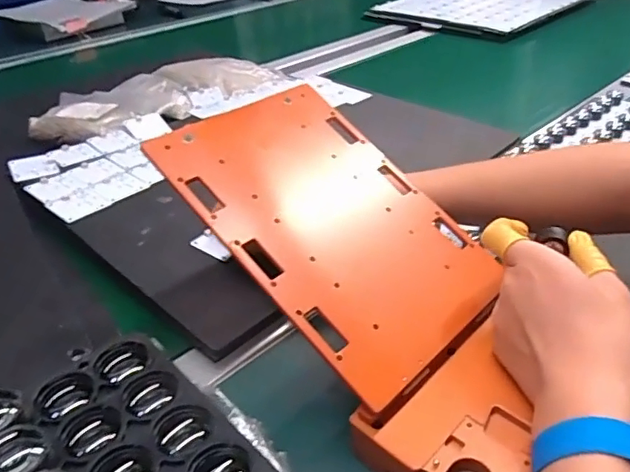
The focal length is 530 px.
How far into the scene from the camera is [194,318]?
42.1 centimetres

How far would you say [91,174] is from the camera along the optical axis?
1.950 feet

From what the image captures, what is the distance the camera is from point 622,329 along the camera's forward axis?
276mm

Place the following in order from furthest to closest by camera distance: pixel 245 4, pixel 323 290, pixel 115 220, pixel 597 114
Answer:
pixel 245 4
pixel 597 114
pixel 115 220
pixel 323 290

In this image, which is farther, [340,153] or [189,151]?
[340,153]

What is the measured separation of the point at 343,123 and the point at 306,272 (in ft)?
0.504

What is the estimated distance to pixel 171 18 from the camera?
4.499 ft

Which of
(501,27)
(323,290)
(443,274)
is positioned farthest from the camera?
(501,27)

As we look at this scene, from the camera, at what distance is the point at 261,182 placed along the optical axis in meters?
0.373

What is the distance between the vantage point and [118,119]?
2.272 feet

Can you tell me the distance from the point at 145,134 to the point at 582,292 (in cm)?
54.9

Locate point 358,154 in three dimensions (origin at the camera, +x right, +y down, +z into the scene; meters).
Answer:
(0.035, -0.064, 0.421)

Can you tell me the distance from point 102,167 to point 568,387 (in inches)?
20.71

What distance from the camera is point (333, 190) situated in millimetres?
391

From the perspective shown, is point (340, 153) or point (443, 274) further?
point (340, 153)

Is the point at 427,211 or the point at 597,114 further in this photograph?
the point at 597,114

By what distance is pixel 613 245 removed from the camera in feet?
1.418

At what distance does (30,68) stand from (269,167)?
1022 millimetres

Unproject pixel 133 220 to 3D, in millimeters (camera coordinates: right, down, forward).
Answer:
(-179, -16, 534)

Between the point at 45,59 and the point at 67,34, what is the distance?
7.4 centimetres

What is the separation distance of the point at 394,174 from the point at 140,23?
1.165 meters

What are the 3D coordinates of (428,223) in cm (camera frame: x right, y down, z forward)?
(8.5, -1.0, 39.6)

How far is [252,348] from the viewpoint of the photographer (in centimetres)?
40.2
